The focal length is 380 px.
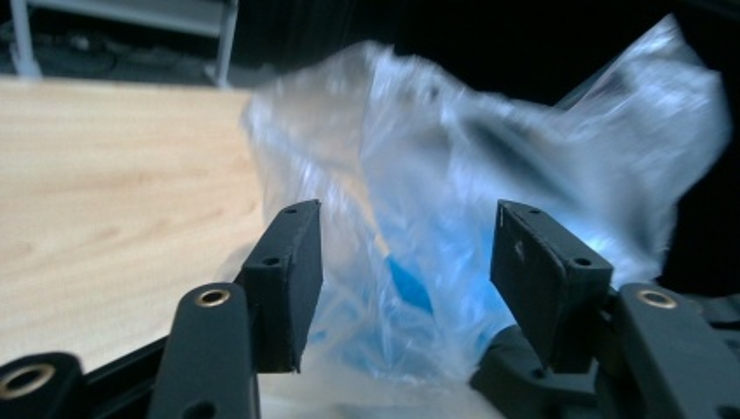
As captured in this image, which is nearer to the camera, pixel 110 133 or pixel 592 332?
pixel 592 332

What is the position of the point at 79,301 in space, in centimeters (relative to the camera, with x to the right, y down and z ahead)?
(-18.4, 5.8, 23.8)

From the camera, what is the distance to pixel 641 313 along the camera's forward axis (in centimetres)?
6.1

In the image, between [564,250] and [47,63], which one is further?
[47,63]

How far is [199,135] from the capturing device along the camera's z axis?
0.43m

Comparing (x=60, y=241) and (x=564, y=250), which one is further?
(x=60, y=241)

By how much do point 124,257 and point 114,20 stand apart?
2033 millimetres

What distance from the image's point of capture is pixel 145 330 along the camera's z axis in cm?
24.0

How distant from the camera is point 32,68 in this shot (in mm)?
1393

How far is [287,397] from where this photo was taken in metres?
0.24

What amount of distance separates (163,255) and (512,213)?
0.906 ft

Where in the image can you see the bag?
(454,157)

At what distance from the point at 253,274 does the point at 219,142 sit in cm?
40.1

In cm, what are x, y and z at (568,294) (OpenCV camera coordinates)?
(3.7, 1.6, 7.0)

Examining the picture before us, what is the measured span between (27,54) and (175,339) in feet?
6.36

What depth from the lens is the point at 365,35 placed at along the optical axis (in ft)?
5.05

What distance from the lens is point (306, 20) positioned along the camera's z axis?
227.9 cm

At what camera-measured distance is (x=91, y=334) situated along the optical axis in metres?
0.23
